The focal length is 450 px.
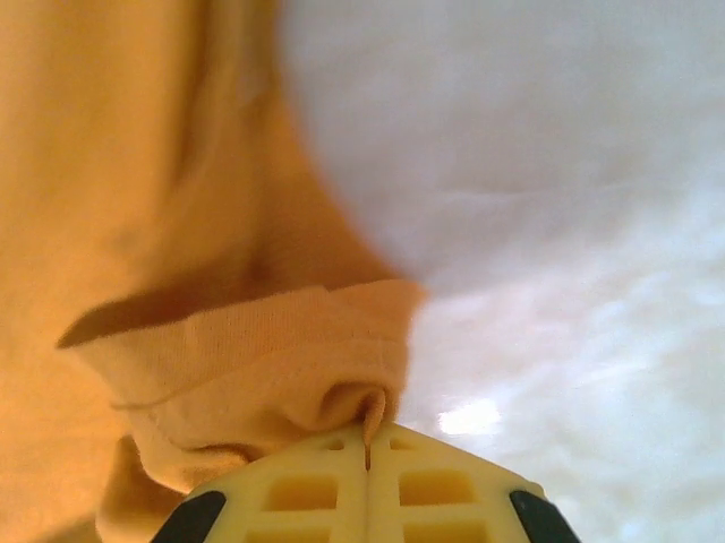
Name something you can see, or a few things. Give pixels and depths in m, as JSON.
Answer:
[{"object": "t-shirt", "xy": [170, 226], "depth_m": 0.116}]

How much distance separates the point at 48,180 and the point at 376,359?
9.6cm

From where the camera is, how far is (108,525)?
11.8cm

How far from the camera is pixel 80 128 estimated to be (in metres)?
0.112

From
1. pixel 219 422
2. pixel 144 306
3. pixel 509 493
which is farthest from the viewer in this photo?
pixel 144 306

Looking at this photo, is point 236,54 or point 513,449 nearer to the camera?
point 236,54

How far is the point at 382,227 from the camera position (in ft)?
0.401

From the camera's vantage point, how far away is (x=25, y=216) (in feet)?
0.379

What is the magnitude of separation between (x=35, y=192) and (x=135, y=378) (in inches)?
2.18

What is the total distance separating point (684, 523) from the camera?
0.147 meters

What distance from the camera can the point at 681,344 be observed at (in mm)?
134

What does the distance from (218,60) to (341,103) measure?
0.032 m

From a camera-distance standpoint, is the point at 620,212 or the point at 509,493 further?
the point at 620,212

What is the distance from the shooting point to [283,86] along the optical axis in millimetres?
114

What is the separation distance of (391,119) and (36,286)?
105mm

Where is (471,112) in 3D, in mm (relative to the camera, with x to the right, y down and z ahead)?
(29, -43, 118)

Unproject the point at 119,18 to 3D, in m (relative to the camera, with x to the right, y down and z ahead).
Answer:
(-0.059, -0.063, 0.107)

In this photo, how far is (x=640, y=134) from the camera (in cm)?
12.1
